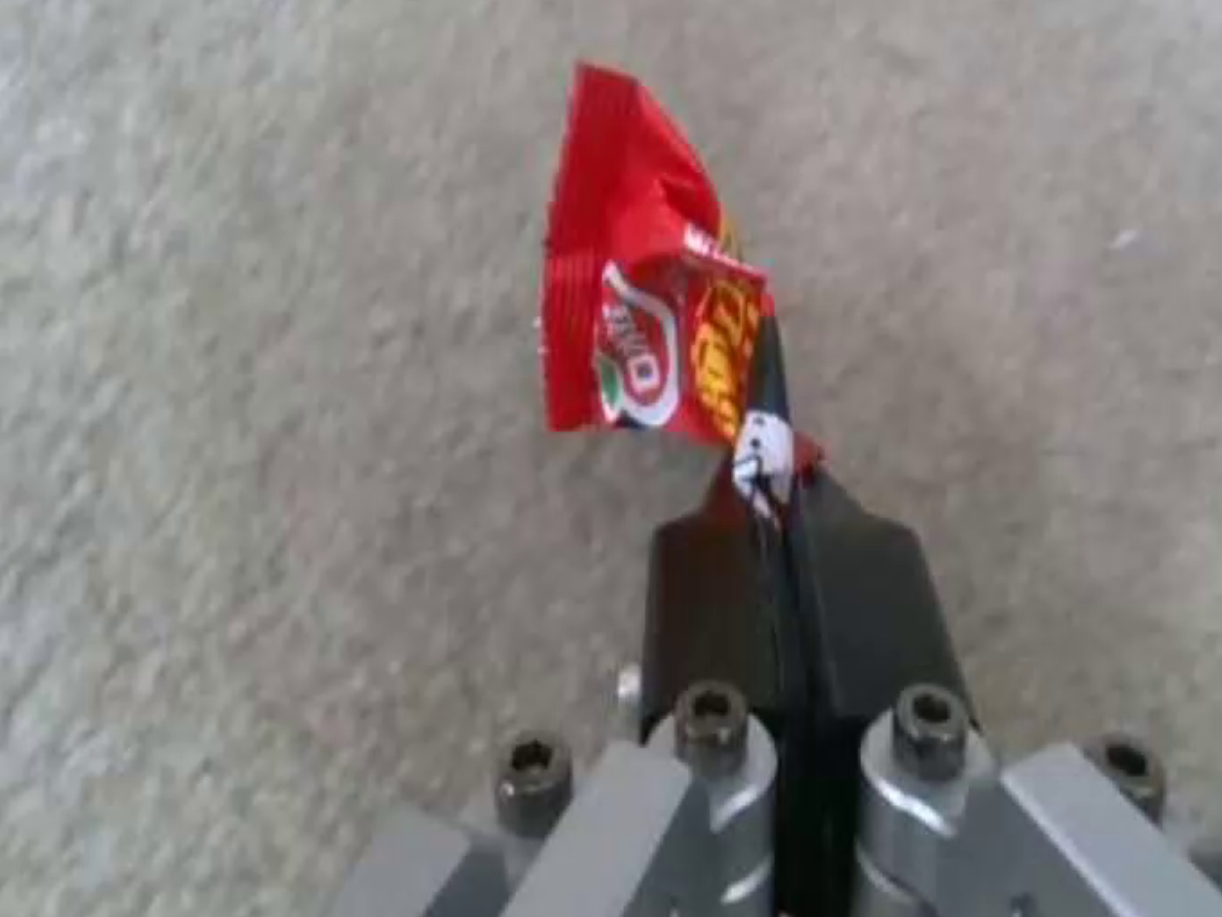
**Question:** Am I right that the red snack wrapper is wider than 0.069 meters? Answer yes or no.
**Answer:** no

**Question:** How far back from the lens is the red snack wrapper?
**Answer:** about 0.128 meters

